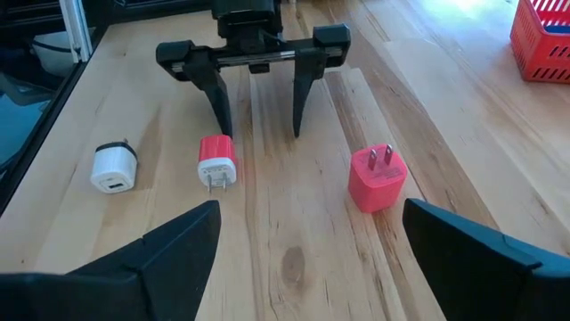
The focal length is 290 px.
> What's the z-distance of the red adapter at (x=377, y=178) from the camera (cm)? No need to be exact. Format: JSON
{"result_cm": 20}
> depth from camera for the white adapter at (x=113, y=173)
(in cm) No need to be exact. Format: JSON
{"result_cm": 24}
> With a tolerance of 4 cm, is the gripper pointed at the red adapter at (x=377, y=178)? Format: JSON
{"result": false}
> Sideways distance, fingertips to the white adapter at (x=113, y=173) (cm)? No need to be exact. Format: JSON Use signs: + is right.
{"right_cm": -16}
